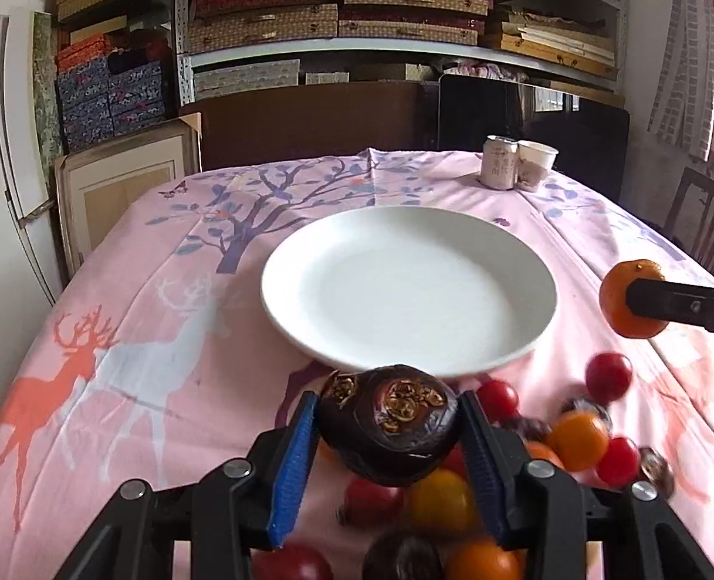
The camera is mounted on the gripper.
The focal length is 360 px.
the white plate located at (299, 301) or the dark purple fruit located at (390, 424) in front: The dark purple fruit.
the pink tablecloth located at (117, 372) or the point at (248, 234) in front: The pink tablecloth located at (117, 372).
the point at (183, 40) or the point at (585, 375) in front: The point at (585, 375).
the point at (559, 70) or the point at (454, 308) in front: The point at (454, 308).
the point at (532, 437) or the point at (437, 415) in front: The point at (437, 415).
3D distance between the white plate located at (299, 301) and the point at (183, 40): 125.2 centimeters.
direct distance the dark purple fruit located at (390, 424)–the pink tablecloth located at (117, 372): 26.1 centimeters.
